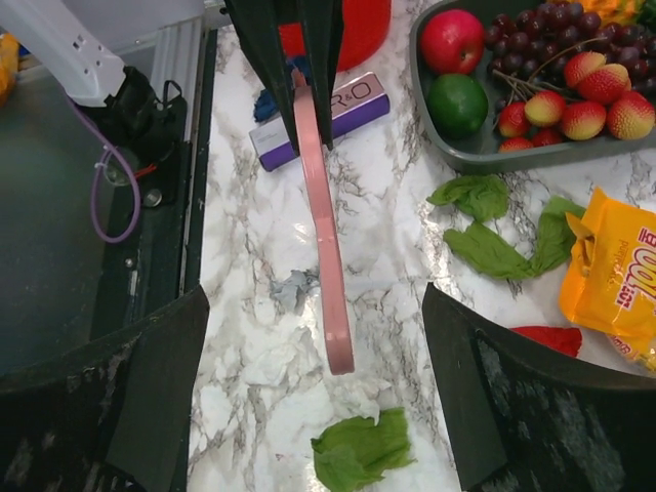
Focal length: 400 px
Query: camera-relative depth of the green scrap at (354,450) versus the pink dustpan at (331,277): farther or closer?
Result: Farther.
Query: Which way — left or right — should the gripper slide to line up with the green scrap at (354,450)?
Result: Right.
